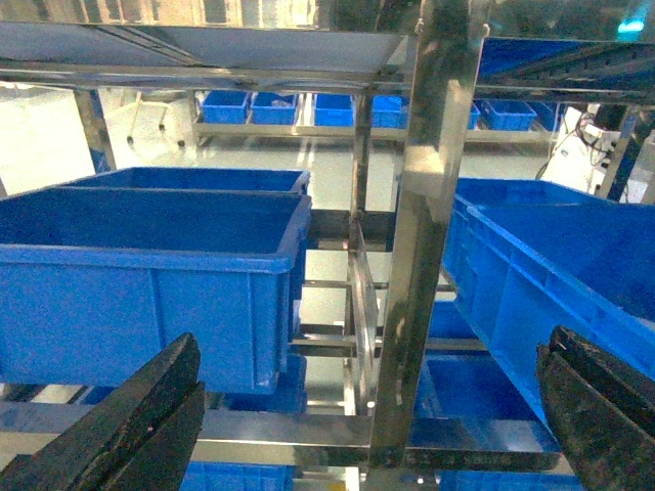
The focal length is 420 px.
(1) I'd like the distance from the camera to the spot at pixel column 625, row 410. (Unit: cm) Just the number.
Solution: 7.7
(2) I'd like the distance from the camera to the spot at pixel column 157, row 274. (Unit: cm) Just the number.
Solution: 41.1
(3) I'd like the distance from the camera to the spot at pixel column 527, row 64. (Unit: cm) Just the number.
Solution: 47.4
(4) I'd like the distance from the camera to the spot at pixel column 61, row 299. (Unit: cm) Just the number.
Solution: 42.9
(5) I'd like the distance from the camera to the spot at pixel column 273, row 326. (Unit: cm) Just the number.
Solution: 43.6
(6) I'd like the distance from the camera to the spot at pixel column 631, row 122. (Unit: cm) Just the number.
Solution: 98.0
